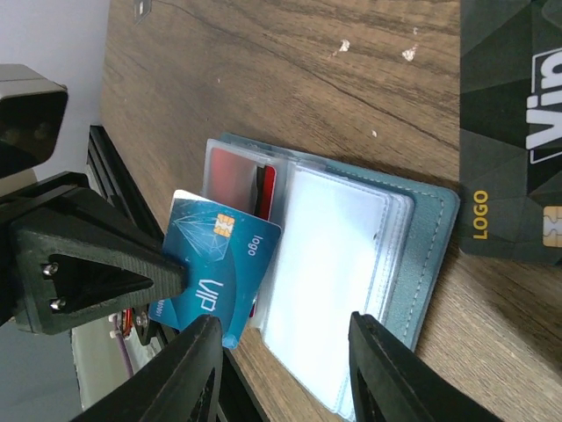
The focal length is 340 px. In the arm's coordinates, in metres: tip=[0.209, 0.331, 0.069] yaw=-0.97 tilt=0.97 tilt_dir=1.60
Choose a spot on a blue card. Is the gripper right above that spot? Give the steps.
Blue card: pixel (225, 245)
Going straight down, the gripper lands at: (382, 308)
Error right in the image ~ -0.074 m
Error up in the image ~ 0.020 m
Image right, in the arm's axes = (cos(yaw), sin(yaw)) = (cos(-0.97), sin(-0.97)) = (0.565, -0.825)
Image up, in the arm's axes = (-sin(yaw), cos(yaw)) = (0.825, 0.565)
Move = error right * image right + error up * image up = -0.074 * (0.565, -0.825) + 0.020 * (0.825, 0.565) = (-0.025, 0.072) m
Goal = tip + move = (0.209, 0.331) + (-0.025, 0.072) = (0.184, 0.403) m
Length of the move = sqrt((-0.025)**2 + 0.072**2) = 0.076 m
Lined up (within 0.02 m)? 0.076 >= 0.02, so no
